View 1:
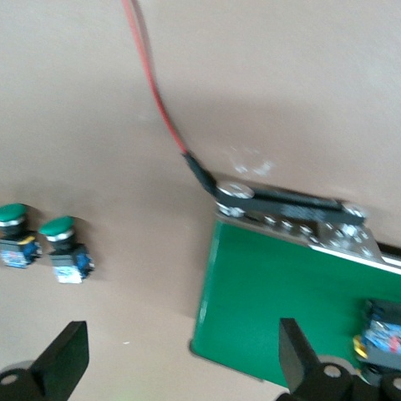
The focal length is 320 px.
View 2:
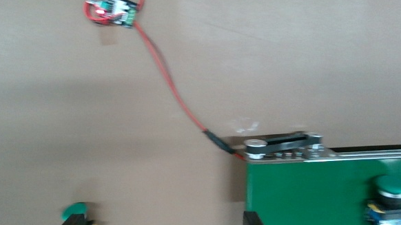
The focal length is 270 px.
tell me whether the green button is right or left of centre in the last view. Right.
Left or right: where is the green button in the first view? Left.
